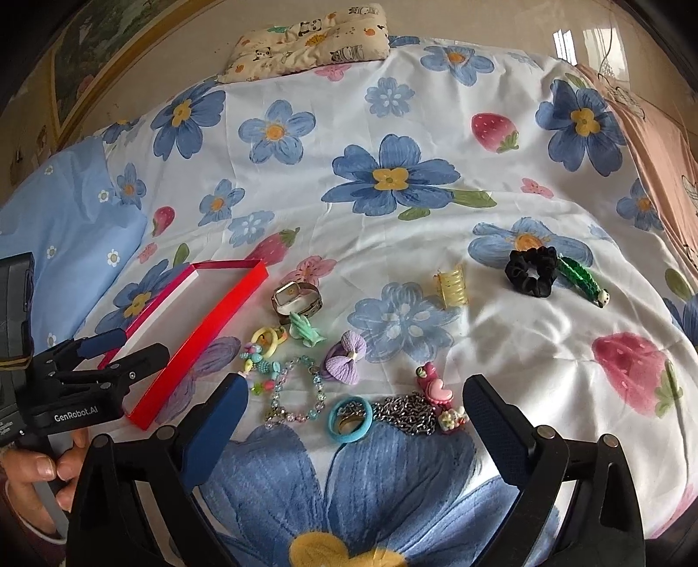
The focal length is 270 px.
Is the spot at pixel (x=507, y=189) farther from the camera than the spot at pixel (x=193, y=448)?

Yes

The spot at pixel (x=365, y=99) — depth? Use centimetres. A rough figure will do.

47cm

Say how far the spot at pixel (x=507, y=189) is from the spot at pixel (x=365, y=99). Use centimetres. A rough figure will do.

36cm

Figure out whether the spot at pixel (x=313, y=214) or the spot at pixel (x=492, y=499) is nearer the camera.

The spot at pixel (x=492, y=499)

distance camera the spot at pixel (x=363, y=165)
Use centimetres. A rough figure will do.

53cm

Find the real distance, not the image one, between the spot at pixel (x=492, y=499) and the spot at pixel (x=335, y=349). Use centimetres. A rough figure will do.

18cm

